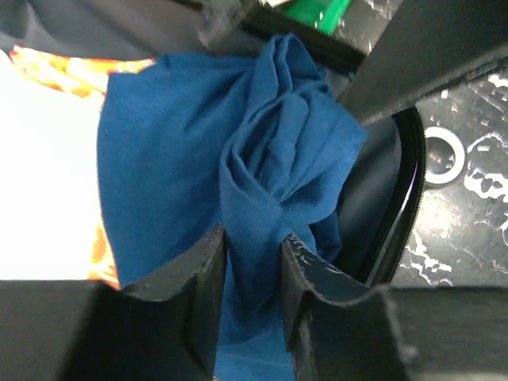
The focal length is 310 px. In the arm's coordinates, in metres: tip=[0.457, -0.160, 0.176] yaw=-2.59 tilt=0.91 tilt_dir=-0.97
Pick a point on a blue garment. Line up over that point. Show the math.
Blue garment: pixel (254, 198)
Going straight down, the gripper lands at: (251, 233)
Offset right in the picture ≈ 0.004 m
Offset up in the picture ≈ 0.016 m
Picture right, in the arm's axes = (cos(yaw), sin(yaw)) = (cos(-2.59), sin(-2.59)) = (-0.852, -0.524)
Picture up, in the arm's axes = (-sin(yaw), cos(yaw)) = (0.524, -0.852)
Move = offset right × picture right + offset up × picture up = 0.004 × (-0.852, -0.524) + 0.016 × (0.524, -0.852) = (0.005, -0.016) m
New position = tip + move = (0.457, -0.160) + (0.005, -0.016) = (0.462, -0.176) m
Length of the move = √(0.005² + (-0.016)²) = 0.017 m
Lined up before moving (within 0.02 m)? 0.017 < 0.02, so yes
